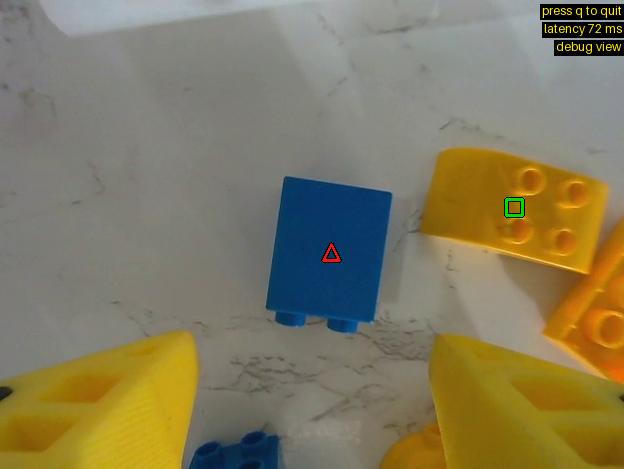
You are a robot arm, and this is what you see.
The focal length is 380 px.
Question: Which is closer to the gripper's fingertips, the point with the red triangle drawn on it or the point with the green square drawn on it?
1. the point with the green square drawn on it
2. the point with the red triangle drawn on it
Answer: 2.

